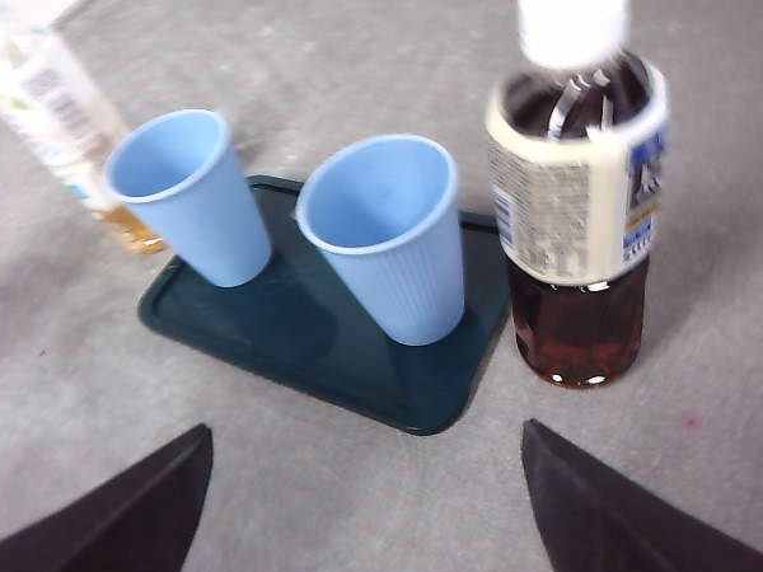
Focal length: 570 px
How far is the dark tea bottle @ (571, 216) from the end effector fingertips? Round it. -> 13 centimetres.
Is my end effector aligned on the tray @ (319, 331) inside 5 centimetres? Write 1 for yes and 0 for no. -> 0
How much reach is still needed along the approach axis to get level with the cups? Round it. -> 24 centimetres.
Would you say the paler bottle @ (56, 120) is less than 74 centimetres from the gripper's fingertips? Write 1 for yes and 0 for no. -> 1
Which way must you shift to be aligned with the cups: left or right? -> Left.
Is the gripper going to be short of the tray even after moving 10 centimetres in the direction it points? Write 1 for yes and 0 for no. -> 1
